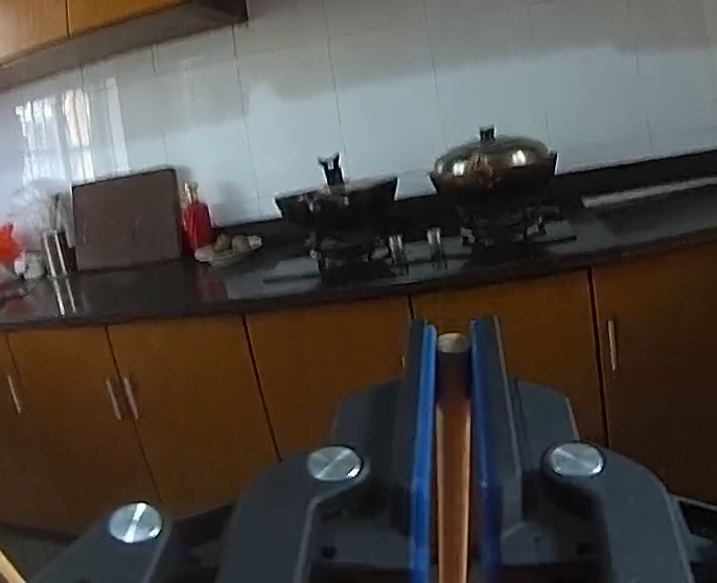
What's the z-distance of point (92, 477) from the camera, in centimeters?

166 cm

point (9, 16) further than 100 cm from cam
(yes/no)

Yes

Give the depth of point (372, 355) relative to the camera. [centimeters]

138 cm

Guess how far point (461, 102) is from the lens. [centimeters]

175 cm

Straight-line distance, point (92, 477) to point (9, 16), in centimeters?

134 cm

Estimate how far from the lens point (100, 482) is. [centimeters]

165 cm

